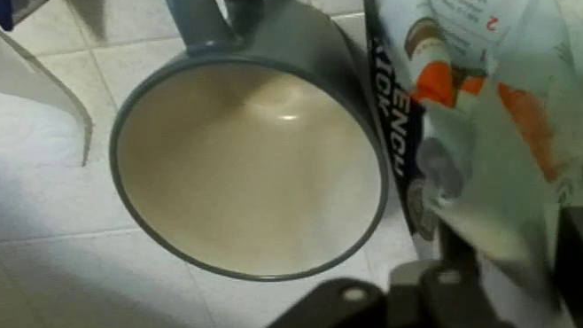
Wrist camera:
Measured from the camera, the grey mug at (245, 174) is 28.4 centimetres away.
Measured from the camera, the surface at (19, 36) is 33.0 centimetres away.
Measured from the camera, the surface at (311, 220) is 26.0 centimetres away.
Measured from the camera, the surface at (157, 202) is 25.9 centimetres away.
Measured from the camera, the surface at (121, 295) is 42.7 centimetres away.
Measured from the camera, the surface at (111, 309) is 43.6 centimetres away.
